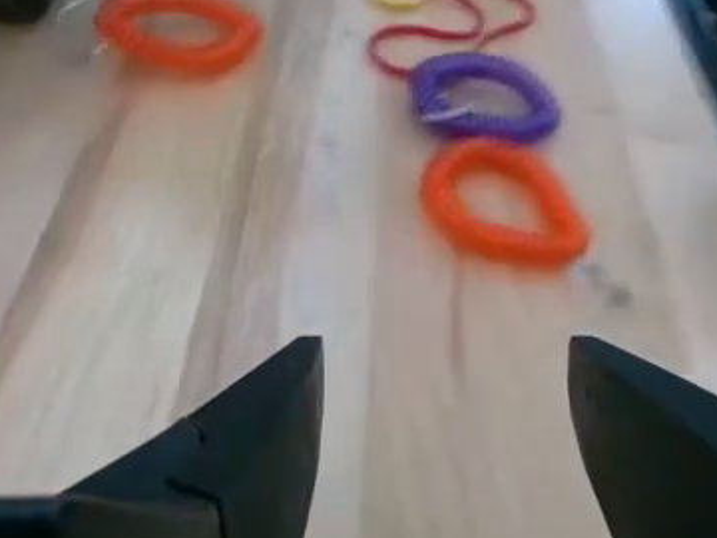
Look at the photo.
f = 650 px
Input: How far apart are the point at column 411, row 26 and the point at column 712, row 2 in real space, point to point?
Output: Approximately 0.450m
Input: Does the point at column 712, row 2 lie farther from the camera than the point at column 411, row 26? (Y/N)
Output: Y
Input: Has the point at column 138, row 66 got more than 0.5m of space between it and the camera? (Y/N)
Output: N
